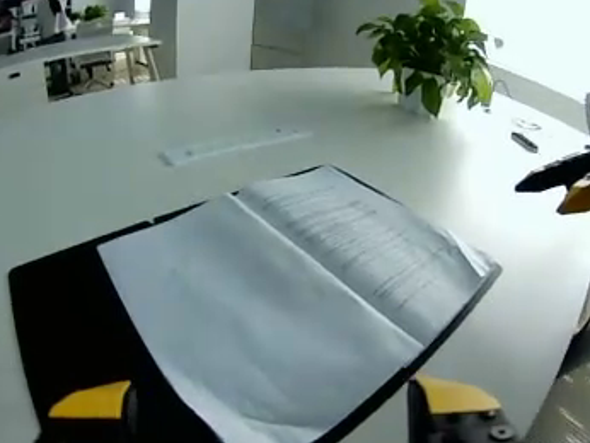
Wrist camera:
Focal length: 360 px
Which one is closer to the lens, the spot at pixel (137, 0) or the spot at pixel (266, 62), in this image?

spot at pixel (266, 62)

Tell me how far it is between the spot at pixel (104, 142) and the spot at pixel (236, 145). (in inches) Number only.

9.9

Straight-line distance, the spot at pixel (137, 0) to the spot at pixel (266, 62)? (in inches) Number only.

160.7

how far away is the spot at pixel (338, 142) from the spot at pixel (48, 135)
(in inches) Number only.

23.8

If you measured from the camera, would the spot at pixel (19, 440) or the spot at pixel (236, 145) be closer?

spot at pixel (19, 440)

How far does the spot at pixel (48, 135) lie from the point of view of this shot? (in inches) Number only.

24.2

